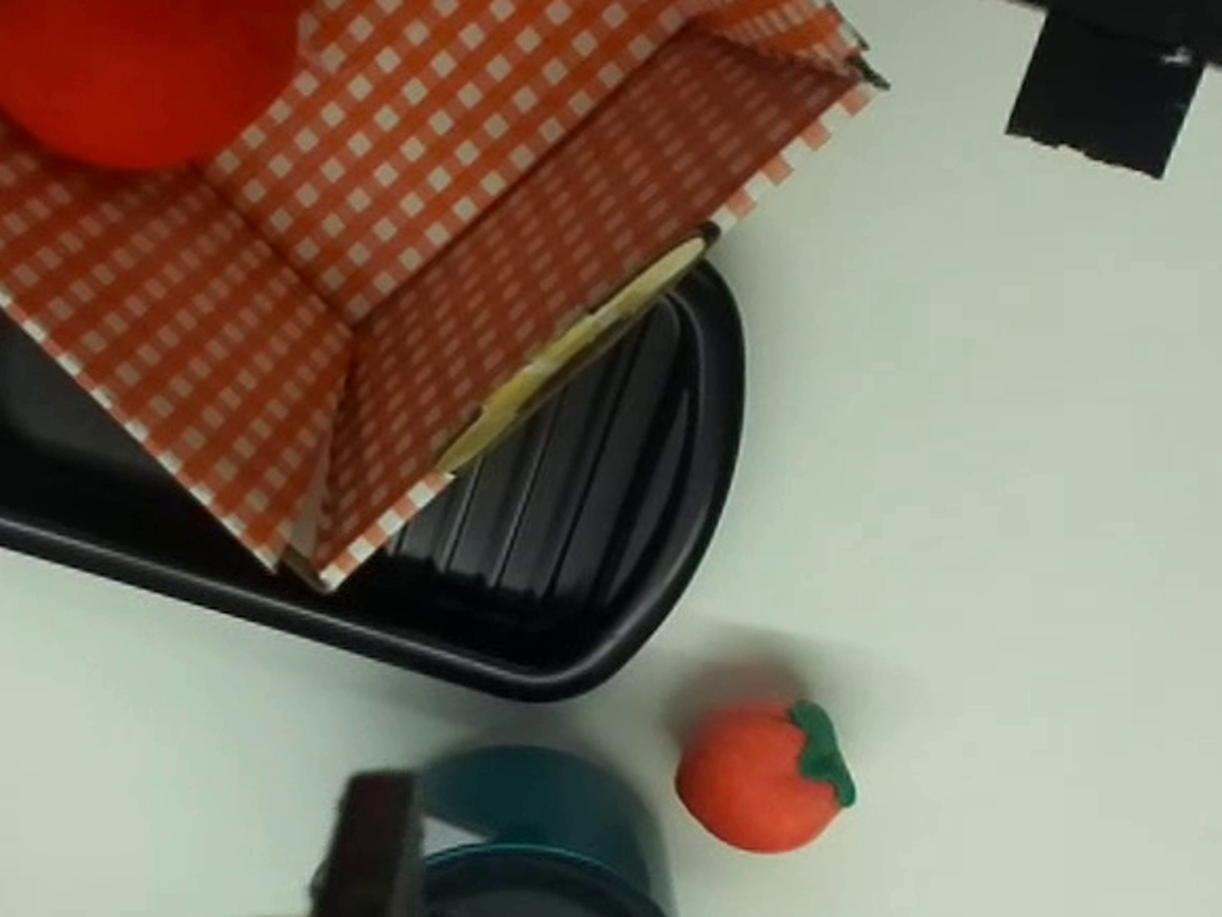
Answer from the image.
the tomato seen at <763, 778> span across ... 5.3 centimetres
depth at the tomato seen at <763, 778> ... 49.4 centimetres
